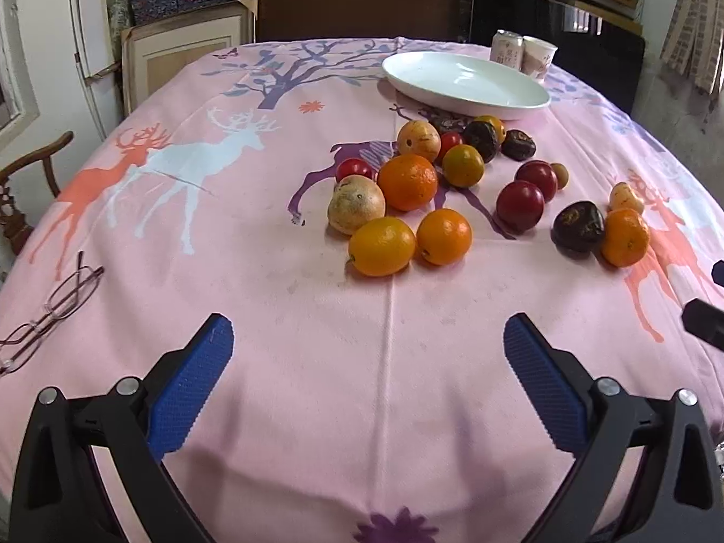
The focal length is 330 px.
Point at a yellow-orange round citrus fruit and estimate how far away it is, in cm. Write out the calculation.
Pixel: (382, 248)
Edge pixels: (355, 267), (408, 227)
Size in pixels = sqrt((408 - 355)^2 + (267 - 227)^2) = 66 px
Physical size ≈ 4.1 cm
Distance from the camera = focal length * physical size / size in pixels = 330 * 4.1 / 66 = 20.5 cm
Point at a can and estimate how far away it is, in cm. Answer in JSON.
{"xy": [507, 44], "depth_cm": 51.7}
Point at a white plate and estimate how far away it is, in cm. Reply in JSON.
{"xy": [457, 83], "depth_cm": 48.5}
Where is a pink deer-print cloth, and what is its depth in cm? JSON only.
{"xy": [367, 430], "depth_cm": 13.3}
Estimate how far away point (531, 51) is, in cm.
52.1
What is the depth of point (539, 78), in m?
0.55
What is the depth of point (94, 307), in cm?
16.3
